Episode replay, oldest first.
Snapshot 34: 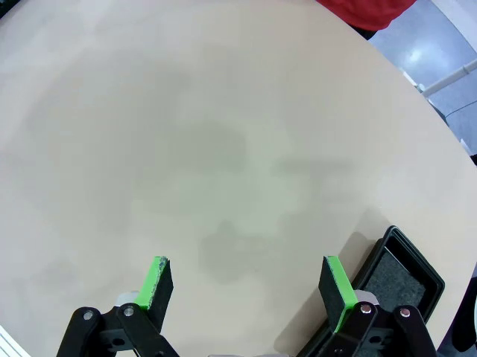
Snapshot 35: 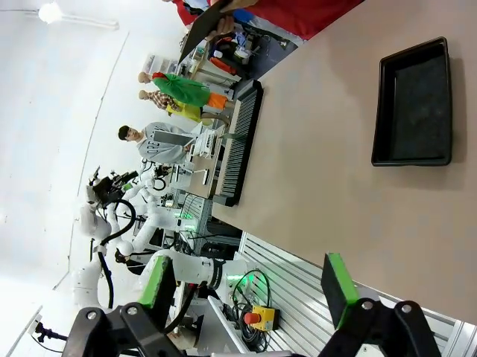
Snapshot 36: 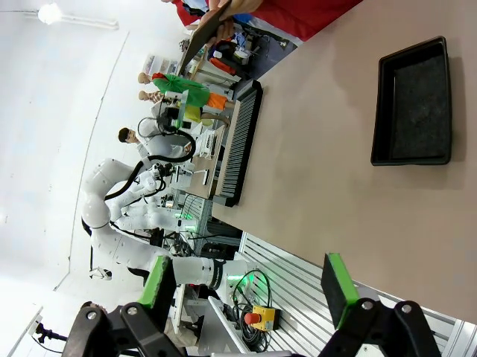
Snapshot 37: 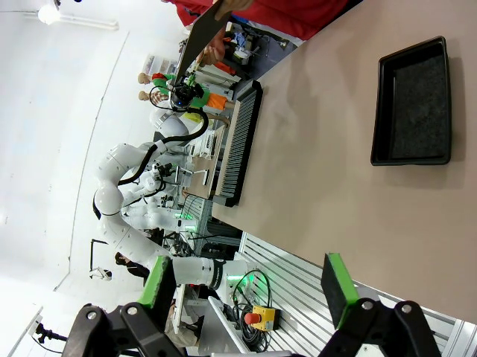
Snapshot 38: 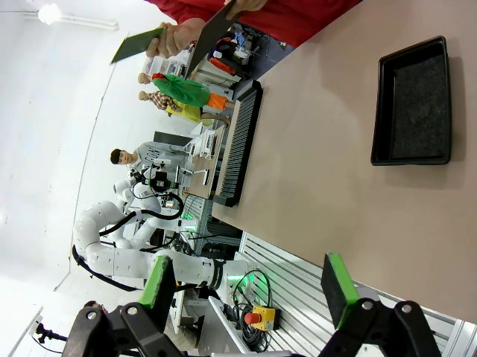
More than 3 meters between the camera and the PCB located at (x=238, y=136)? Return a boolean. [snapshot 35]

false

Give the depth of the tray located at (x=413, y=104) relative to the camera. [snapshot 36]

It's roughly 0.33 meters from the lens.

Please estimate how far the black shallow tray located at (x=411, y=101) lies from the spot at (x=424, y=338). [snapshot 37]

approx 0.37 meters

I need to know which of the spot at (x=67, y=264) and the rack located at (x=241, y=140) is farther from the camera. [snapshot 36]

The spot at (x=67, y=264), it's more distant.

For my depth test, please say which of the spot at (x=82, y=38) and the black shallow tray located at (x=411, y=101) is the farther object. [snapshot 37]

The spot at (x=82, y=38), it's more distant.

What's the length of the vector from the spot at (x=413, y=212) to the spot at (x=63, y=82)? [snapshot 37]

My estimate is 5.83 meters.

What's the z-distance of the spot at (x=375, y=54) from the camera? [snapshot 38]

0.43 meters.

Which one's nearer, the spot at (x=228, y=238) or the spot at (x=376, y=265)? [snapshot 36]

The spot at (x=376, y=265) is in front.

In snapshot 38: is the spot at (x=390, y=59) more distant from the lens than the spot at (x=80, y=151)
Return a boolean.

false

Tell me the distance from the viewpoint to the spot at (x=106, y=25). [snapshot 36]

Approximately 4.27 meters.

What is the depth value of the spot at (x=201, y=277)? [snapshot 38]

It's 1.00 meters away.

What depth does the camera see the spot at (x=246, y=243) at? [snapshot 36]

I'd say 1.15 meters.

